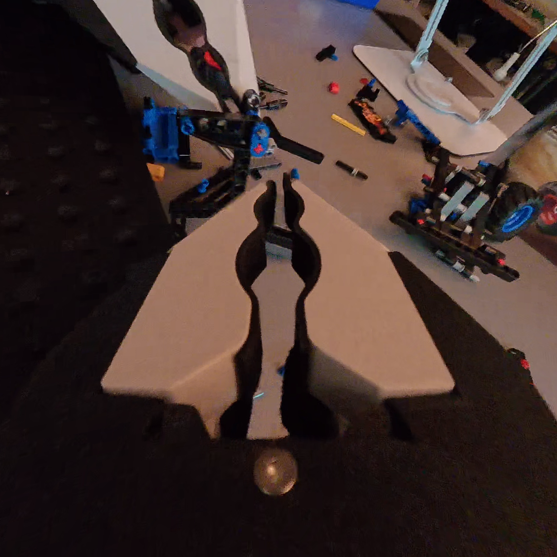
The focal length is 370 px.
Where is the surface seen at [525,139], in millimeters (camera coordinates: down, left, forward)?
(-130, -228, 318)

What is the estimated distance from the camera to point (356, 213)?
296 mm

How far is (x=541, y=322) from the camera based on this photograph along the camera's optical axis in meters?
0.311

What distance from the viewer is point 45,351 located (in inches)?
6.07

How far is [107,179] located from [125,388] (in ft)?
0.546

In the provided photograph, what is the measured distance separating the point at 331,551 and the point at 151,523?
0.072 ft

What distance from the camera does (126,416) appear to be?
0.064 metres

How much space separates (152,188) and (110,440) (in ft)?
0.569

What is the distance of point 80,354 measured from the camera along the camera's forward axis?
0.237 ft

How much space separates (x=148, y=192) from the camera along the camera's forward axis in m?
0.205

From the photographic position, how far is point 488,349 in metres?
0.074

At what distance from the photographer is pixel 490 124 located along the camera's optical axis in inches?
19.30

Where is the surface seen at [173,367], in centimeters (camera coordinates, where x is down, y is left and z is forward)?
(1.5, 1.9, 7.0)

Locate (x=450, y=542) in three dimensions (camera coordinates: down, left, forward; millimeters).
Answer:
(30, -20, 49)

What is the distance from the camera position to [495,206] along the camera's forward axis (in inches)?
12.24

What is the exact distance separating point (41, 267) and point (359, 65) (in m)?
0.447

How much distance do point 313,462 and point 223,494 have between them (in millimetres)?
12
